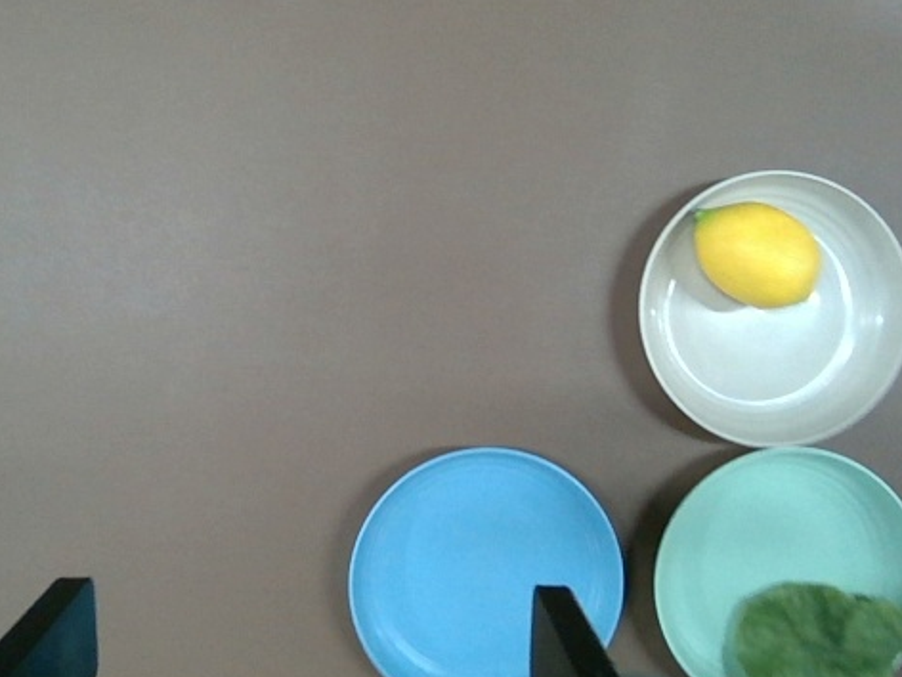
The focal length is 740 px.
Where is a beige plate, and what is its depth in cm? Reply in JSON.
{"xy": [776, 366], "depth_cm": 54.3}
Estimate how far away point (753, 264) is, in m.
0.481
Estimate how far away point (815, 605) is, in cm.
53.8
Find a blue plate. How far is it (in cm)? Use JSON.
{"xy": [488, 584], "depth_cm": 54.9}
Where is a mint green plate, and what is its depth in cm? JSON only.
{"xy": [790, 572], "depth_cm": 54.9}
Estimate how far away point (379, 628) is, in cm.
54.5
